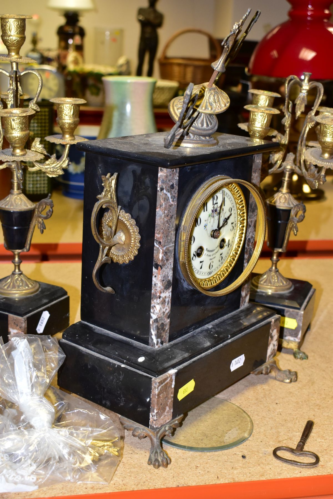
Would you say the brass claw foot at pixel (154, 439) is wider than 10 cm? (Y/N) N
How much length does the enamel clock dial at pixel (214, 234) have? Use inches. Roughly 4.9 in.
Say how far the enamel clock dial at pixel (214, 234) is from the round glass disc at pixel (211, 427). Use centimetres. About 20.8 cm, straight-line.
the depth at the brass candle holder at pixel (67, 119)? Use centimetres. The depth is 109.4 cm.
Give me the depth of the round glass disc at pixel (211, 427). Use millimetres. Roughly 1024 mm.
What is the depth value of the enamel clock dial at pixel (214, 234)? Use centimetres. The depth is 101.4 cm.
